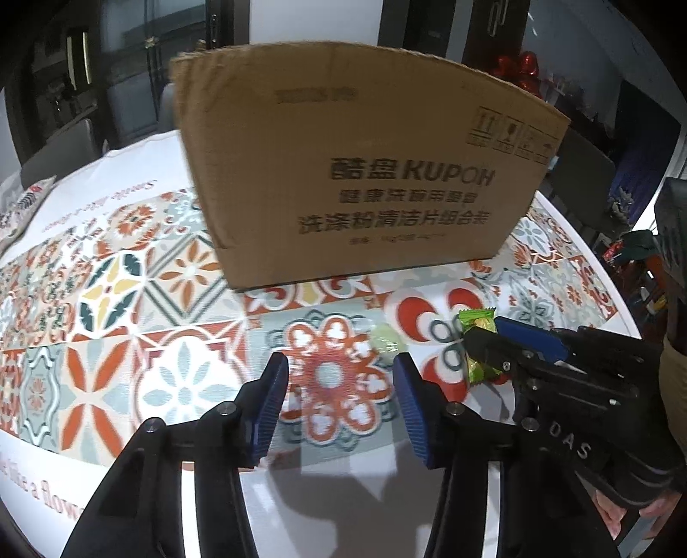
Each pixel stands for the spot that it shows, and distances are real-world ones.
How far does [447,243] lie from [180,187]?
29.5cm

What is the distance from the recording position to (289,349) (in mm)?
157

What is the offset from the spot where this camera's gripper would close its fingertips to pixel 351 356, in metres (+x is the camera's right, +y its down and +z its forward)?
(0.007, 0.004, 0.027)

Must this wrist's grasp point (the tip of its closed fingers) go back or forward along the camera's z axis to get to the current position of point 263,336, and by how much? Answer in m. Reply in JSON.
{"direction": "forward", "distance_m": 0.029}

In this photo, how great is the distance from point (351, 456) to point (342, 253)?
122 mm

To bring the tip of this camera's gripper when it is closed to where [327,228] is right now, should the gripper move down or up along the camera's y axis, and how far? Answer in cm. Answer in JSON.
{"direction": "up", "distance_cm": 7.0}

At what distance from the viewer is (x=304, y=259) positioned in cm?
16.3

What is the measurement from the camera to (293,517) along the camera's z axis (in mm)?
99

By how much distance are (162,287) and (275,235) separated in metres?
0.113

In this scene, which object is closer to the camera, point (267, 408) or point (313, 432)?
point (267, 408)

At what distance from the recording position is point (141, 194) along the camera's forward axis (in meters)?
0.252

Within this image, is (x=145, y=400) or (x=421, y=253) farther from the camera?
(x=421, y=253)

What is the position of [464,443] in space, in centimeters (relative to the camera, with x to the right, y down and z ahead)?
(3.6, 4.4, 6.2)

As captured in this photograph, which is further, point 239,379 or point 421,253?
point 421,253

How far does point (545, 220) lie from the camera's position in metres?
0.286

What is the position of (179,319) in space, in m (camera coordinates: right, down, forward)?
(-0.113, 0.020, 0.160)

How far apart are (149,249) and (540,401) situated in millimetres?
296

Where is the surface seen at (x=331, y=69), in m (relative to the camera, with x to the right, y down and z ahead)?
(-0.003, -0.085, 0.074)

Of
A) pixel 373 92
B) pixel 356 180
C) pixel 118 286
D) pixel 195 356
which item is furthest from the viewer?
pixel 118 286

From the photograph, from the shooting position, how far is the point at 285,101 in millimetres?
82

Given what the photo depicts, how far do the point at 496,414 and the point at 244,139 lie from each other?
20.7 cm

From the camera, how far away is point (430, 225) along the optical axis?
0.532 feet

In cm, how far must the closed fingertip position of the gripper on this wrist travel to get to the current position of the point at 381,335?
4.6

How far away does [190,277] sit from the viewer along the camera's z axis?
18.2 centimetres

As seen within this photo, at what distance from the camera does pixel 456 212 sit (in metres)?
0.156

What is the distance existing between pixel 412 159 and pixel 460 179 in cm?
3.7

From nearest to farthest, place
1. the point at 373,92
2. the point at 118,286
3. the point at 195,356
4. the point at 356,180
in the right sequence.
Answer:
the point at 373,92
the point at 356,180
the point at 195,356
the point at 118,286
